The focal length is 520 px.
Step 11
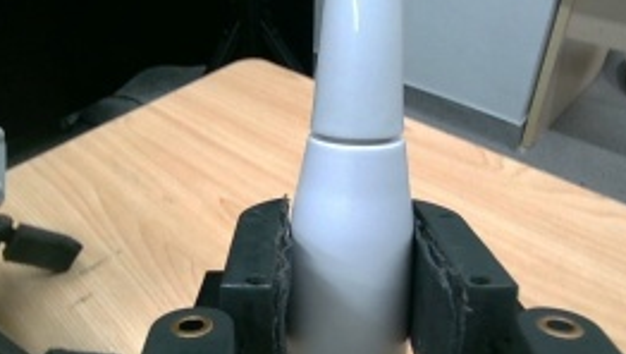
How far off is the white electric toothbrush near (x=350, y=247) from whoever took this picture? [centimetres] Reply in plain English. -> Somewhere near 8.6 centimetres.
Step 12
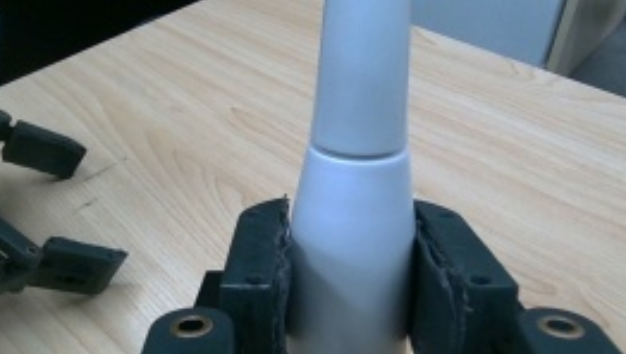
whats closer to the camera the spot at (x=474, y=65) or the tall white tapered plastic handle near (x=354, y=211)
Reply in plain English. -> The tall white tapered plastic handle near (x=354, y=211) is in front.
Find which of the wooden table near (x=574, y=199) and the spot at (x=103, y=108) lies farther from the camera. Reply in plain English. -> I think the spot at (x=103, y=108).
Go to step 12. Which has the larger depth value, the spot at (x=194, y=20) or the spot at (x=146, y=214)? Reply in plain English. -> The spot at (x=194, y=20) sits farther back.
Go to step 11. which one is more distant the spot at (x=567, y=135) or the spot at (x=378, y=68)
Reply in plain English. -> The farther one is the spot at (x=567, y=135).
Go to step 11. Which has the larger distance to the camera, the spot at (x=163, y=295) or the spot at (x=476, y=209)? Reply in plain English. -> Farther: the spot at (x=476, y=209)
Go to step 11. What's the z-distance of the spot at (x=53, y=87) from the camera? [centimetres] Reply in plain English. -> I'd say 143.1 centimetres.
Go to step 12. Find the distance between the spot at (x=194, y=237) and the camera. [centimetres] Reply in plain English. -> About 27.1 centimetres.
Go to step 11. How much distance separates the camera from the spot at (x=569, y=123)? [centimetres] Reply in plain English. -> 154.2 centimetres from the camera.
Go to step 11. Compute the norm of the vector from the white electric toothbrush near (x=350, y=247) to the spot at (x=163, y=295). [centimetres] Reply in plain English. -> Best guess: 25.1 centimetres.
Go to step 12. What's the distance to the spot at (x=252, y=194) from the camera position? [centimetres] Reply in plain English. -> The depth is 29.4 centimetres.
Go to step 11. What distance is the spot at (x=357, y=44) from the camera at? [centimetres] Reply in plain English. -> Maybe 8.3 centimetres.
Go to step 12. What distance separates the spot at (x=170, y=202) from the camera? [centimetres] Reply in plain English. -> I'd say 29.2 centimetres.
